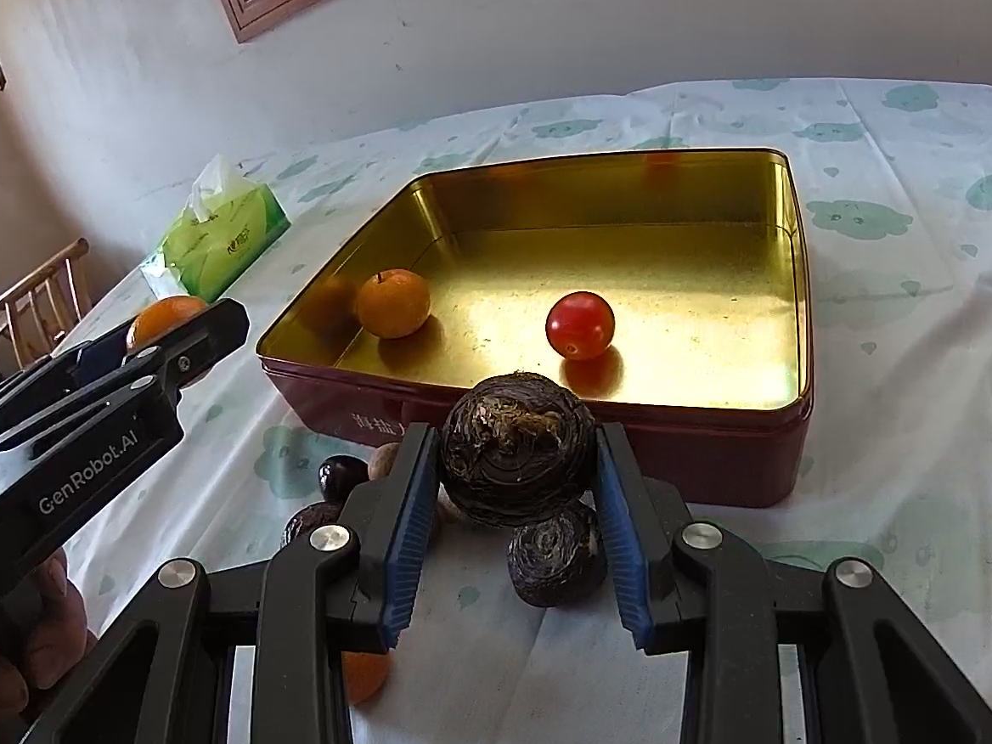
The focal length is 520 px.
Nudge the red tomato near (x=582, y=323) a little leftward in the picture: are the small orange near (x=392, y=300) and the red tomato near (x=582, y=323) then further apart or closer together? Return JSON. Answer: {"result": "closer together"}
If the screen darkens row by row starting at the top, which of the dark fruit near (x=515, y=453) or the red tomato near (x=582, y=323) goes dark first? Return JSON. Answer: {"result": "the red tomato"}
From the camera's view, would pushing the small orange near (x=392, y=300) on its left side make it slide toward the red tomato near (x=582, y=323)? Return JSON. Answer: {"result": "yes"}
